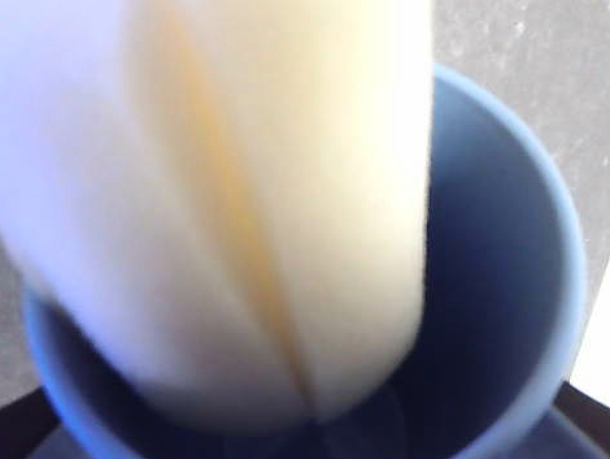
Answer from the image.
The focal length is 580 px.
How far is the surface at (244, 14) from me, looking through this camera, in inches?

2.7 inches

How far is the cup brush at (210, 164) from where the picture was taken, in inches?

2.9 inches

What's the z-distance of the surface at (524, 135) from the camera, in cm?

9.1 centimeters

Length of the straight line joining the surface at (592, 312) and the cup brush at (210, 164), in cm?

73.7 centimeters

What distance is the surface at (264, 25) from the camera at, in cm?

6.9 centimeters

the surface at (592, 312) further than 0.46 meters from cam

yes

